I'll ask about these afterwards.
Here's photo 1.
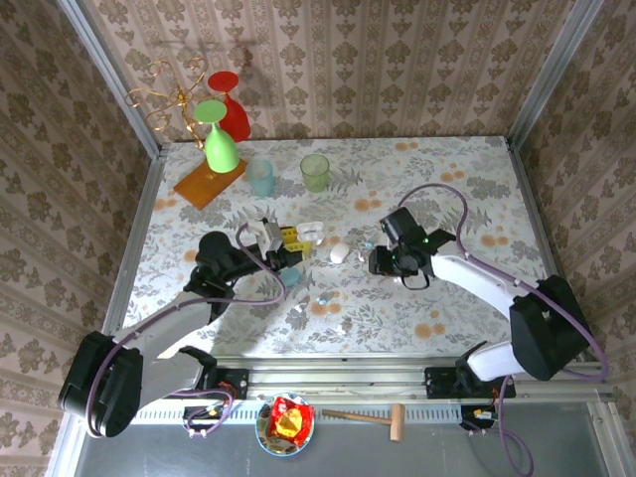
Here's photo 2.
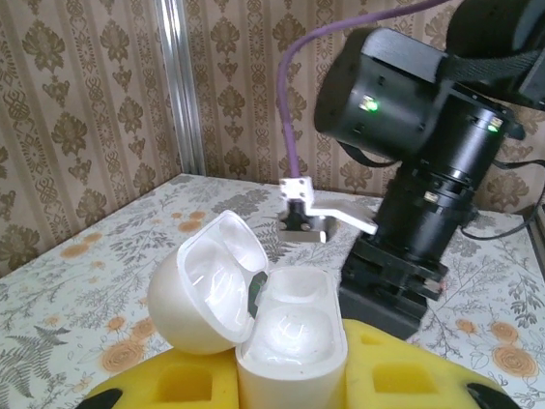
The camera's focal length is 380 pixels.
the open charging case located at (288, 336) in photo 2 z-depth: 0.07 meters
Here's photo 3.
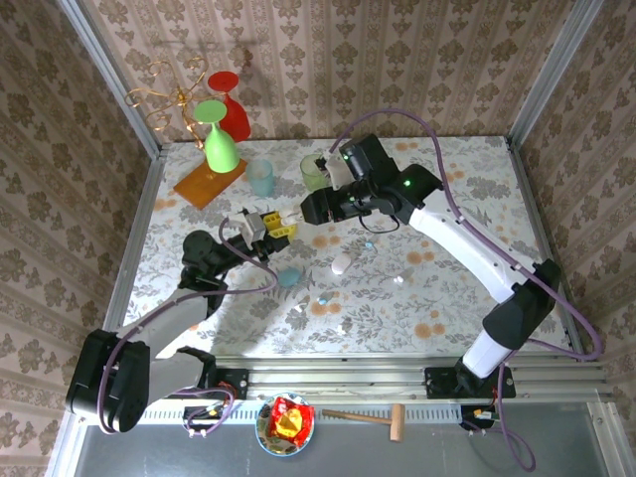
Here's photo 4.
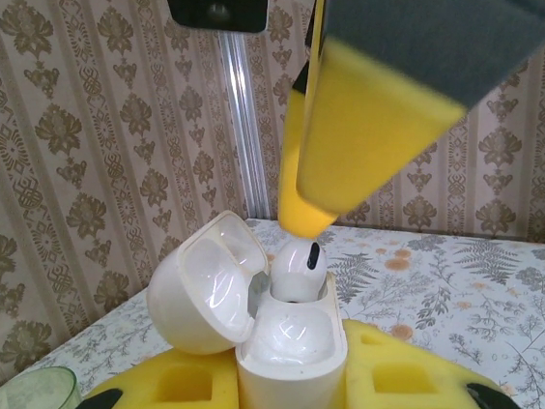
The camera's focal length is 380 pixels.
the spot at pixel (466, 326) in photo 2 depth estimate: 0.41 meters
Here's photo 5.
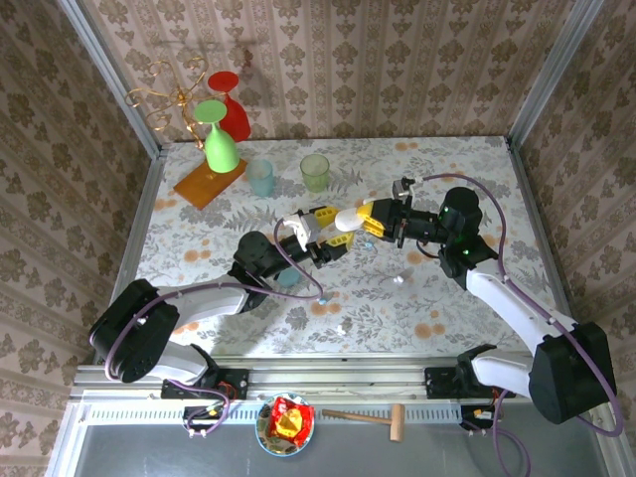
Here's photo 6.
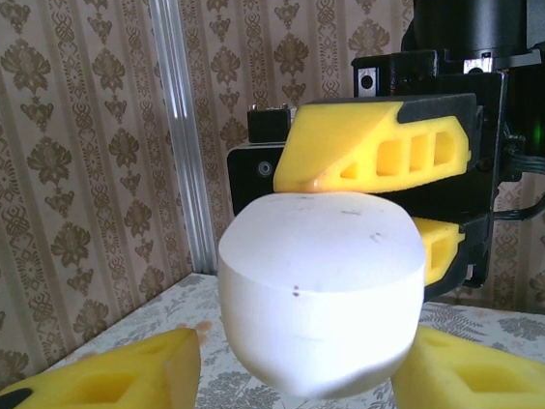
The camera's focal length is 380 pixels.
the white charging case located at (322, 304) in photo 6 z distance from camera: 0.06 meters
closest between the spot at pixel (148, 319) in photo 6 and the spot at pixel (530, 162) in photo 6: the spot at pixel (530, 162) in photo 6
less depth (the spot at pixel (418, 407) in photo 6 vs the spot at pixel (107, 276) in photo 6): the spot at pixel (418, 407) in photo 6
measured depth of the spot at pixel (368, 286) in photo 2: 0.25 meters
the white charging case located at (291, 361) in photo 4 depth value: 0.07 meters
